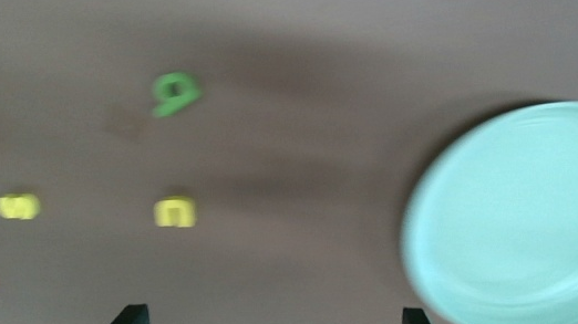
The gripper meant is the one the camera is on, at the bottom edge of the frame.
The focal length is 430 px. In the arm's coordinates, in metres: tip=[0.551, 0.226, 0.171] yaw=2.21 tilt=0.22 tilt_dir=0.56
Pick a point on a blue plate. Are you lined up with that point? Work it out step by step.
Blue plate: at (530, 230)
Going straight down, the gripper lands at: (295, 168)
Error right in the image ≈ 0.184 m
Error up in the image ≈ -0.051 m
Image right, in the arm's axes = (cos(yaw), sin(yaw)) = (cos(2.21), sin(2.21)) = (-0.597, 0.803)
Image up, in the arm's axes = (-sin(yaw), cos(yaw)) = (-0.803, -0.597)
Move = error right × image right + error up × image up = 0.184 × (-0.597, 0.803) + (-0.051) × (-0.803, -0.597) = (-0.069, 0.178) m
New position = tip + move = (0.551, 0.226) + (-0.069, 0.178) = (0.482, 0.404) m
Length of the move = √((-0.069)² + 0.178²) = 0.191 m
Lined up (within 0.02 m)? 0.191 ≥ 0.02, so no
